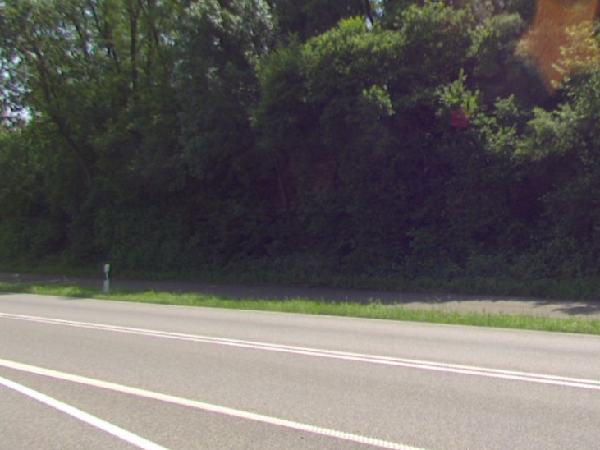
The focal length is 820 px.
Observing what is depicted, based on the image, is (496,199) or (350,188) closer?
(496,199)

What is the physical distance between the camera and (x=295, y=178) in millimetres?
31361

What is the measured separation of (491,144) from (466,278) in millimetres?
4104

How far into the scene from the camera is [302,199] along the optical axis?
3523cm

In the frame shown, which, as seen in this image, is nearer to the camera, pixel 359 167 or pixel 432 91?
pixel 432 91

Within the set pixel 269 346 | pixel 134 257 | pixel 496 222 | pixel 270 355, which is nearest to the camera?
pixel 270 355

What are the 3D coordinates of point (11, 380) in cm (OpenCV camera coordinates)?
(-315, 169, 980)

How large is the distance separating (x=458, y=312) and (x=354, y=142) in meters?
11.0

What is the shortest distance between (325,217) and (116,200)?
16.4m

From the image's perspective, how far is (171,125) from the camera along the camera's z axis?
1479 inches

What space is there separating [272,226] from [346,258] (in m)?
3.69

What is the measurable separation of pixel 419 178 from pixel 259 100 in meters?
7.20

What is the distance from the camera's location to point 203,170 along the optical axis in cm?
3398

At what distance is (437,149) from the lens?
26459 millimetres

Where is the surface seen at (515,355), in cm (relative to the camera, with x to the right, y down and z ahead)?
(275, 163, 1023)

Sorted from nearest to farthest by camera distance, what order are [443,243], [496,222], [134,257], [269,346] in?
[269,346] → [496,222] → [443,243] → [134,257]

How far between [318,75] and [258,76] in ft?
9.29

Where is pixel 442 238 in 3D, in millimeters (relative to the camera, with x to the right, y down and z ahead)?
(4591, 422, 25932)

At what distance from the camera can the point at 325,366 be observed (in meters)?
9.91

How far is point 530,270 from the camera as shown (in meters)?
22.3

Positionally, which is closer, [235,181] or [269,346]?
[269,346]

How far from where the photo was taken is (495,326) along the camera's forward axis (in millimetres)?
13948

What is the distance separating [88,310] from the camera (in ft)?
68.7
